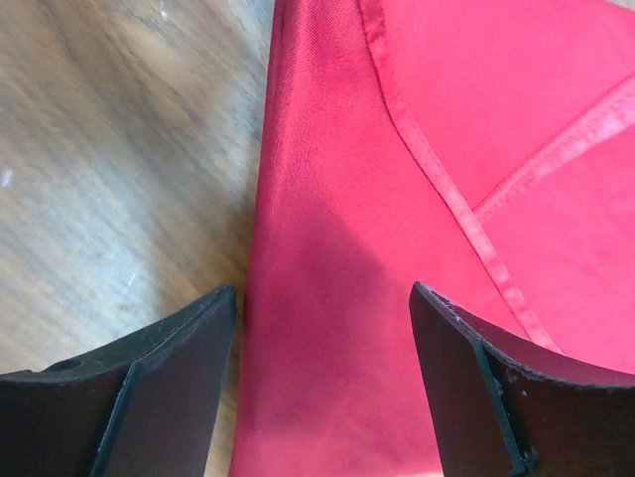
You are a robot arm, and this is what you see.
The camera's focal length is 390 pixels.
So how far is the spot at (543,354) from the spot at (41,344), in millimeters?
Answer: 170
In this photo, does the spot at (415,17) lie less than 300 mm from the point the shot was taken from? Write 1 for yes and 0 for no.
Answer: 1
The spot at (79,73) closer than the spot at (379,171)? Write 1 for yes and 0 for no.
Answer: 1
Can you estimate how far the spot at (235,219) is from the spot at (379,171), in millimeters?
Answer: 63
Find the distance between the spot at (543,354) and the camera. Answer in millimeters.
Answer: 81
